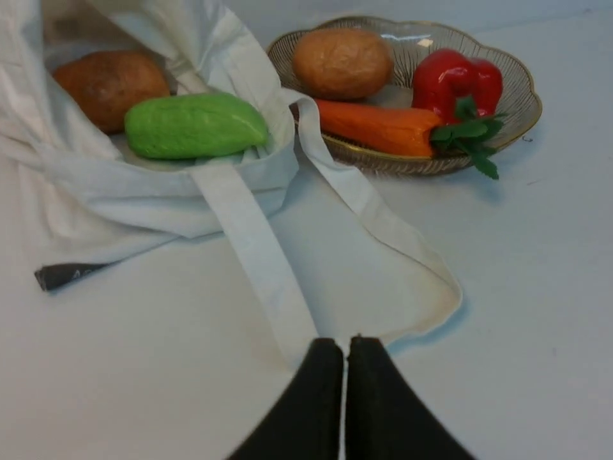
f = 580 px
If you measured straight from the spot at column 332, row 166 to the cloth bag at column 83, row 192 with a ruler, what would you get? Measure in m. A rough figure will do. Answer in a sentence. As the crow flies, the spot at column 332, row 166 to the cloth bag at column 83, row 192 is 0.17 metres.
I'd like to know which is nearer the camera: the spot at column 92, row 334 or the spot at column 585, row 153. Answer in a sentence. In this photo, of the spot at column 92, row 334 and the spot at column 585, row 153, the one closer to the camera is the spot at column 92, row 334.
Checking: how far is the spot at column 177, row 177 from the spot at column 92, row 334? Measure in m. A rough figure will do. Answer in a sentence. As the crow flies, the spot at column 177, row 177 to the spot at column 92, row 334 is 0.10 metres.
